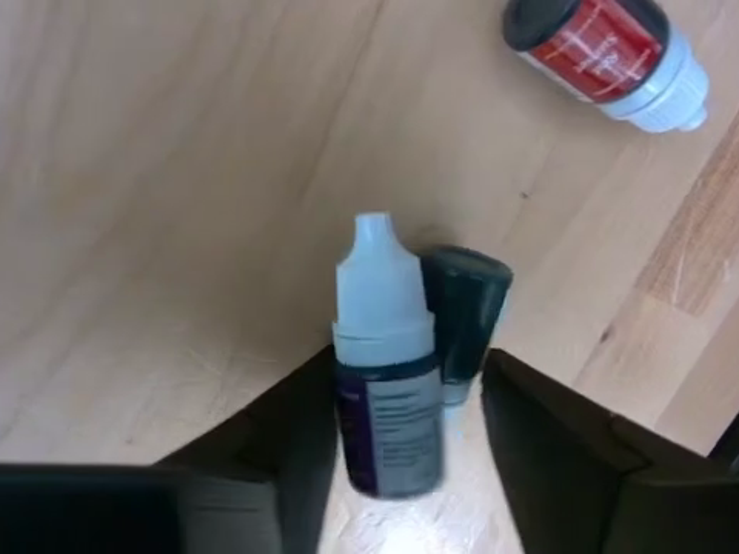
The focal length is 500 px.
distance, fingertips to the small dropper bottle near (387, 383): 2.6 cm
